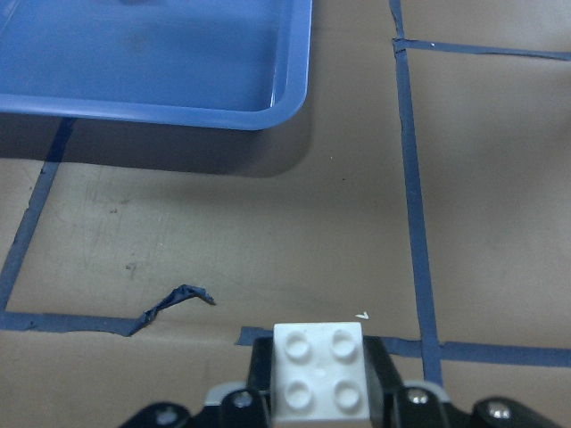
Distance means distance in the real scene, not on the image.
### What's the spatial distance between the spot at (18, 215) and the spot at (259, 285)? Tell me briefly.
approx 15.5 cm

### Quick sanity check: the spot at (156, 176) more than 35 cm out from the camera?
no

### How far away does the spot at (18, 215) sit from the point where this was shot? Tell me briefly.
25.4 cm or so.

